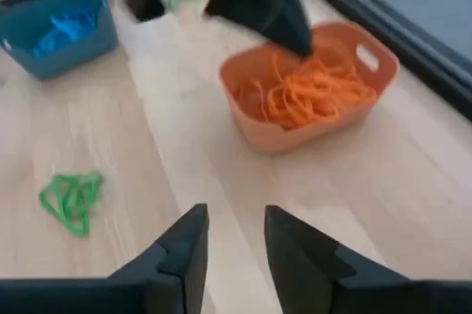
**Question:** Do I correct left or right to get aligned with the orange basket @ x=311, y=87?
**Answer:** The orange basket @ x=311, y=87 is positioned to the gripper's right.

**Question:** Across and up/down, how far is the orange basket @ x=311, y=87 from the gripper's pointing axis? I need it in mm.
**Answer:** Aligning the claw with the orange basket @ x=311, y=87 in the gripper's own frame takes 89 mm right and 24 mm up.

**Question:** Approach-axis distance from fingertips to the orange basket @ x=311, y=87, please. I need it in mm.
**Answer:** The remaining forward travel before the fingers are even with the orange basket @ x=311, y=87 is 208 mm.

